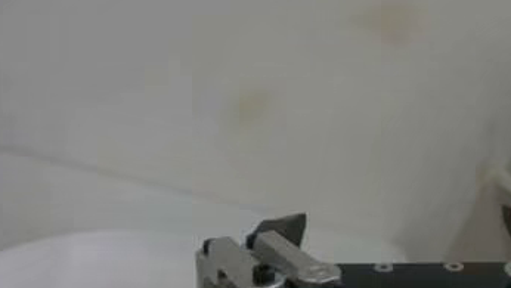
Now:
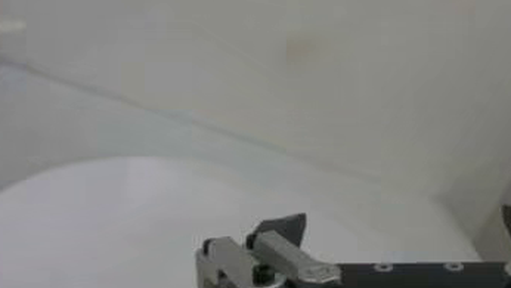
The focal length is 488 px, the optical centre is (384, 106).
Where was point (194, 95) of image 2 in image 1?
[146, 155]
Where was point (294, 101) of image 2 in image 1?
[247, 155]
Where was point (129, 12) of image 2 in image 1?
[77, 79]
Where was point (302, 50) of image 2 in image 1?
[252, 106]
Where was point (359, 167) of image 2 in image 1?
[315, 216]
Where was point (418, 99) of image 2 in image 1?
[369, 146]
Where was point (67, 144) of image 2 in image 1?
[10, 220]
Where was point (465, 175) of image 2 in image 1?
[421, 215]
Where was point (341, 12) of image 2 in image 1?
[289, 67]
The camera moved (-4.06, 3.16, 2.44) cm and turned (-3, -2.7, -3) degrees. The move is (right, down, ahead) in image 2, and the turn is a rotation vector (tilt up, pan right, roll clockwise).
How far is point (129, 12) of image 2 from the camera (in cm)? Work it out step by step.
Same point in image 1: (77, 79)
Lens distortion: small
Corrected for the turn = (77, 79) rotated by (3, 2.7, 3) degrees = (109, 39)
Disparity in y = 39 - 12 = 27 px
Pixels from centre = 39 - 106 = -67 px
Depth = (focal length * move down - pixels from centre * move ahead) / disparity = (488 * 3.16 - (-67) * 2.44) / 27 = (1542.08 - (-163.48)) / 27 = 1705.56 / 27 = 63.2 cm
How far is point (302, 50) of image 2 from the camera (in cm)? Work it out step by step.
Same point in image 1: (252, 106)
Lens distortion: small
Corrected for the turn = (252, 106) rotated by (3, 2.7, 3) degrees = (277, 74)
Disparity in x = 277 - 302 = -25 px
Pixels from centre = 277 - 384 = -107 px
Depth = (focal length * move right - pixels from centre * move ahead) / disparity = (488 * (-4.06) - (-107) * 2.44) / (-25) = (-1981.28 - (-261.08)) / (-25) = -1720.2 / (-25) = 68.8 cm
